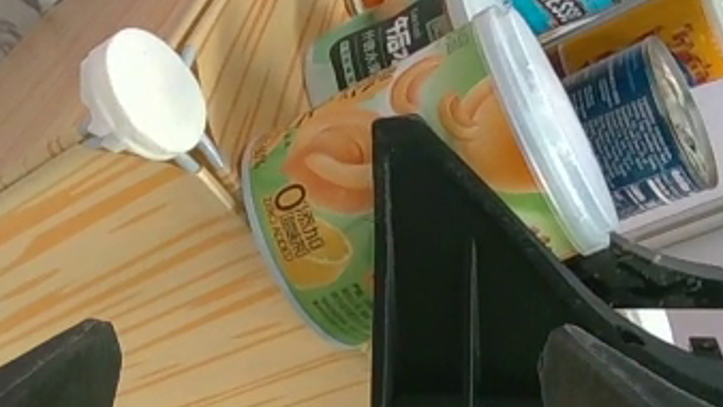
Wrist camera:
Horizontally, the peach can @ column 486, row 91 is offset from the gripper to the right.
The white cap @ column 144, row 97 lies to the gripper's left.
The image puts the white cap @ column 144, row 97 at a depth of 214 mm.
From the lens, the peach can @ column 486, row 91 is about 221 mm away.
